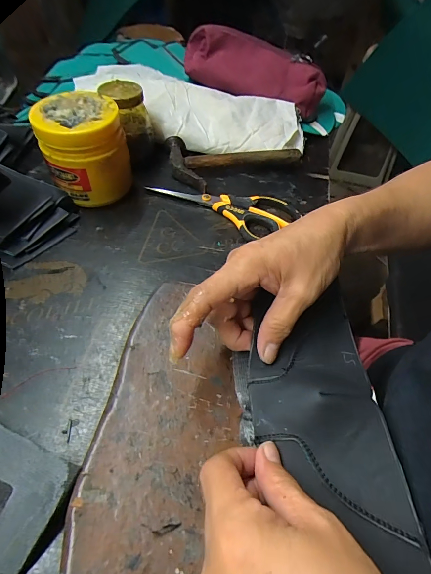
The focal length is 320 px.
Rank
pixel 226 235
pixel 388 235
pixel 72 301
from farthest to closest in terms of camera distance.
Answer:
pixel 226 235 > pixel 72 301 > pixel 388 235

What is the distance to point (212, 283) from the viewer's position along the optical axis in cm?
21.7

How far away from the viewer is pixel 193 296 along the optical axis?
214 millimetres

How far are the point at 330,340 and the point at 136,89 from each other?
1.250 ft

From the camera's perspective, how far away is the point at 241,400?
0.240m

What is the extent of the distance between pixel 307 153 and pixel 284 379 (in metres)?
0.402

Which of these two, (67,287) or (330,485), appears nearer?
(330,485)

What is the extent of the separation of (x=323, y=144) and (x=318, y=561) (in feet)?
1.813

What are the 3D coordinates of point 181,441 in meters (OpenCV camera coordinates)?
(-0.024, 0.108, 0.224)

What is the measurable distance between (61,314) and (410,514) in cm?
30.1

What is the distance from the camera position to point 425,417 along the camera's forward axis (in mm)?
211

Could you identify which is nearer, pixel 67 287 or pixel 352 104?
pixel 67 287

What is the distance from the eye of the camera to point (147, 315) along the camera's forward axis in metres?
0.288

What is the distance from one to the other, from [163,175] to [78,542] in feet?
1.335

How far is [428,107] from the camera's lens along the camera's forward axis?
1.625 meters

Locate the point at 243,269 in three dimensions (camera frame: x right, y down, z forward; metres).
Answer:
(0.019, -0.012, 0.218)

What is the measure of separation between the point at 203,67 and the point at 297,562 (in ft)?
2.009

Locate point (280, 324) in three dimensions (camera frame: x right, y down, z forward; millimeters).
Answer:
(47, 27, 234)

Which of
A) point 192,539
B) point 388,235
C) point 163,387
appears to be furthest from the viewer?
point 388,235

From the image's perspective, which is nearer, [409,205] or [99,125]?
[409,205]

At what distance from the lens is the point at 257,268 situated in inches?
8.58

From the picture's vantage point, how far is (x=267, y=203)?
1.370 feet

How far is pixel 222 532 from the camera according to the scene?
14.3cm
